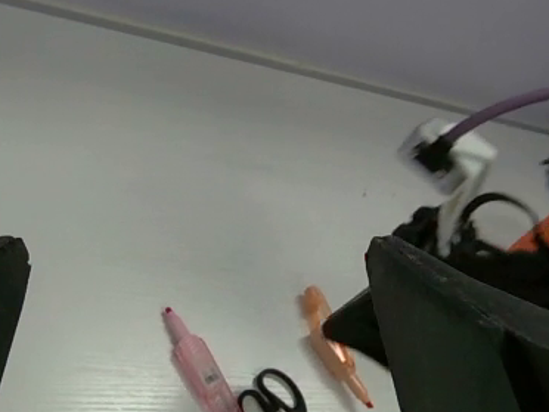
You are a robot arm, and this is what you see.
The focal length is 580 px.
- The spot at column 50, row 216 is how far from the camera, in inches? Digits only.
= 19.0
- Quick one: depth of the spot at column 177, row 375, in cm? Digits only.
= 45.3
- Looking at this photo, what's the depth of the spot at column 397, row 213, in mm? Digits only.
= 682
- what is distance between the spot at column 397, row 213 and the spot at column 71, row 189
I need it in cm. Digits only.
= 36.9
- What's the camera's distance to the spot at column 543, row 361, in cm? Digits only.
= 7.6
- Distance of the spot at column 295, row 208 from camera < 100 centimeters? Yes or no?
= Yes
